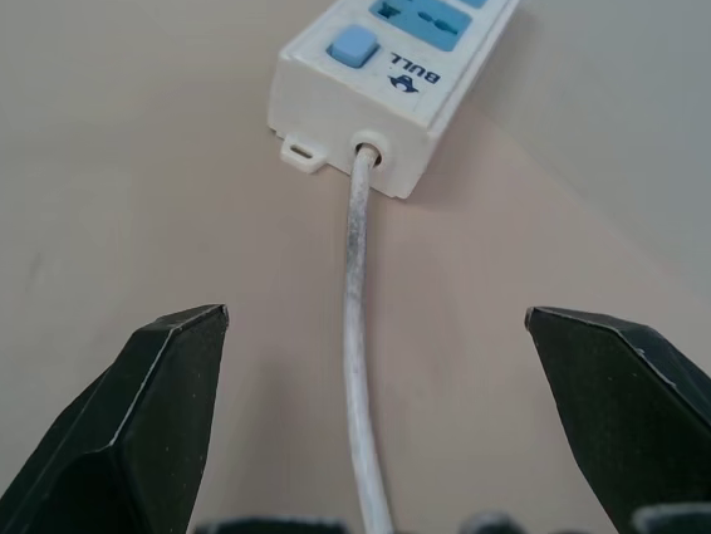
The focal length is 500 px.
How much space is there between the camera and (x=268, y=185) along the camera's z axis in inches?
7.16

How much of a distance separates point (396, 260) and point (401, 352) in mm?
37

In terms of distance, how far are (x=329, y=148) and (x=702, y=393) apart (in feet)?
0.466

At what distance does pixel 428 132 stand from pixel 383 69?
1.11 inches

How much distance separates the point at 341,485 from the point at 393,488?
1.5 centimetres

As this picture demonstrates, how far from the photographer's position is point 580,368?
0.084m

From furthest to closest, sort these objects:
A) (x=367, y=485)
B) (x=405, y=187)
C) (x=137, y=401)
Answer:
1. (x=405, y=187)
2. (x=367, y=485)
3. (x=137, y=401)

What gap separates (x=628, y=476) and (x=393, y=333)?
93mm

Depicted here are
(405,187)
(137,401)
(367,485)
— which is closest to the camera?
(137,401)

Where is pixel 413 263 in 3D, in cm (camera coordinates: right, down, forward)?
(2.1, -0.1, 18.2)

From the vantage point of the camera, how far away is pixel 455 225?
0.656 feet

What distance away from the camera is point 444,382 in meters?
0.157

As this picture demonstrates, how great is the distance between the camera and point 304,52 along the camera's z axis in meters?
0.163

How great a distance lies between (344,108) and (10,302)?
0.116 m

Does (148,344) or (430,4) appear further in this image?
(430,4)

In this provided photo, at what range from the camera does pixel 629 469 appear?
0.238 feet

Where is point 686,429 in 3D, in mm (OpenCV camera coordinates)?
(42, 20, 63)

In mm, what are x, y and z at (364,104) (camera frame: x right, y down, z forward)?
(3, -53, 163)

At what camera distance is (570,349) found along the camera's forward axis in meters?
0.088

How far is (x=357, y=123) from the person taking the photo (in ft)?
0.557

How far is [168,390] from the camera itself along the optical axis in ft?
0.227

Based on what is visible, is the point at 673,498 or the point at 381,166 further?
the point at 381,166

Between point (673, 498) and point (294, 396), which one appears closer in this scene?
point (673, 498)
